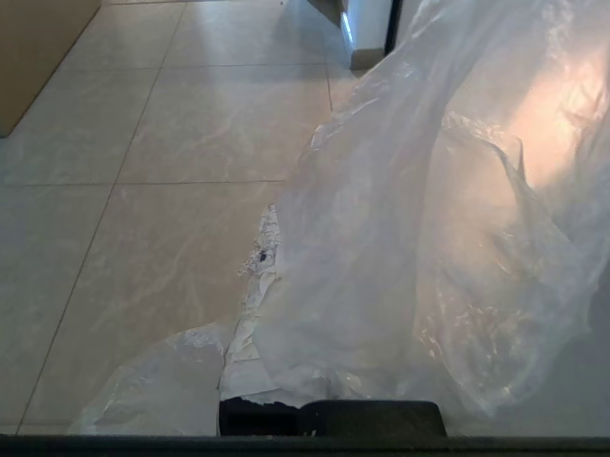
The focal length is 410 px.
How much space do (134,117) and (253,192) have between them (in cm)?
53.5

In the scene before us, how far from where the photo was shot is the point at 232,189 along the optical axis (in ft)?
3.53

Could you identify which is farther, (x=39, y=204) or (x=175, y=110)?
(x=175, y=110)

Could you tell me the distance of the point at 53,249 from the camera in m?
0.93

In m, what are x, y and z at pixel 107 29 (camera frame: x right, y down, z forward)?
(-0.849, -0.858, 1.698)

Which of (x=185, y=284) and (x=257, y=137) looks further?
(x=257, y=137)

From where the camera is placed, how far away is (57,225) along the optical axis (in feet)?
3.21

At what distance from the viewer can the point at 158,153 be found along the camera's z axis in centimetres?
116.6

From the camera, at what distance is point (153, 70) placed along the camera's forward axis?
4.818ft

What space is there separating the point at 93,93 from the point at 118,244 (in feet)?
2.37

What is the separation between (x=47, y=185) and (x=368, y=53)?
1.10 m

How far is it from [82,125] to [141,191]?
0.40m

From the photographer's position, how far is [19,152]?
3.826 ft

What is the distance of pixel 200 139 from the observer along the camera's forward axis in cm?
120.8

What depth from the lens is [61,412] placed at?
0.70 metres

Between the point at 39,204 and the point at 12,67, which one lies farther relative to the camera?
the point at 12,67

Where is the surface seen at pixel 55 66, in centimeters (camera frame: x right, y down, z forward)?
(-93.9, -60.9, 146.8)

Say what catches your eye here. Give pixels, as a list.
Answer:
- trash bag (434,242)
